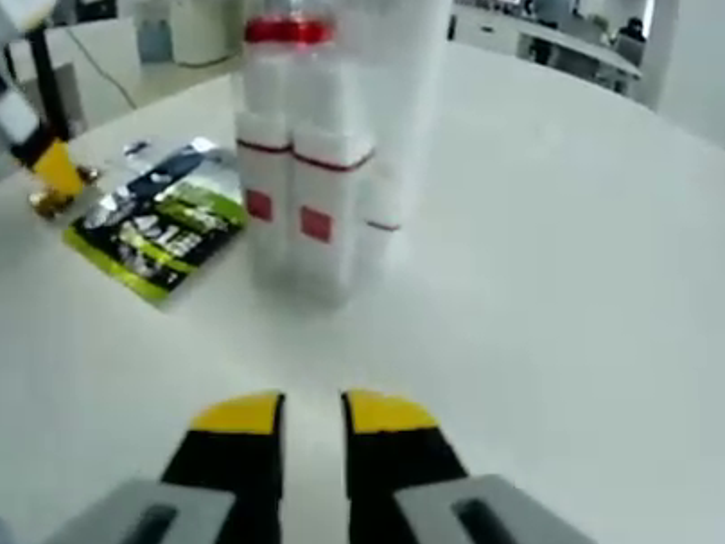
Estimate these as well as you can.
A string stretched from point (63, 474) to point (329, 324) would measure 15.5 centimeters.
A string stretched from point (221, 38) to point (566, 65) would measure 293.1 centimeters.
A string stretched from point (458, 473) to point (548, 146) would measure 43.2 centimeters.
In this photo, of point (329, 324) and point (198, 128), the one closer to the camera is point (329, 324).
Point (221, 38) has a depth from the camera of 273.2 centimeters.
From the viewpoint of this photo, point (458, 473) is 7.5 centimeters away.
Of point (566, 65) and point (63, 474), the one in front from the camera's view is point (63, 474).
